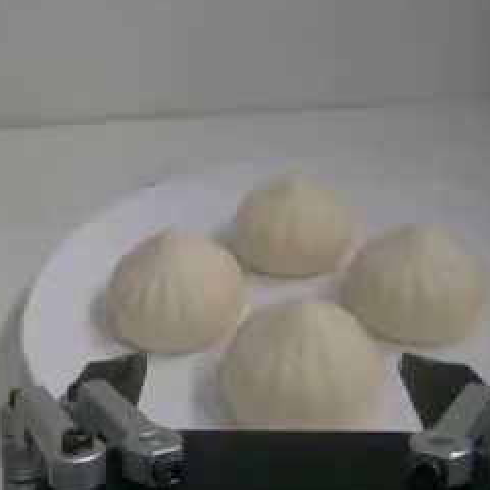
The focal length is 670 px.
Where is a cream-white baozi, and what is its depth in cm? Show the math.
Location: (176, 297)
Edges: (107, 291), (243, 291)
Span in the image = 243 - 107 = 136 px
Physical span ≈ 7.8 cm
Depth = focal length × physical span / span in the image = 670 × 7.8 / 136 = 38.4 cm
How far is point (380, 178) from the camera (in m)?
0.536
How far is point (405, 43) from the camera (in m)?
0.645
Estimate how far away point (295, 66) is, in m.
0.649
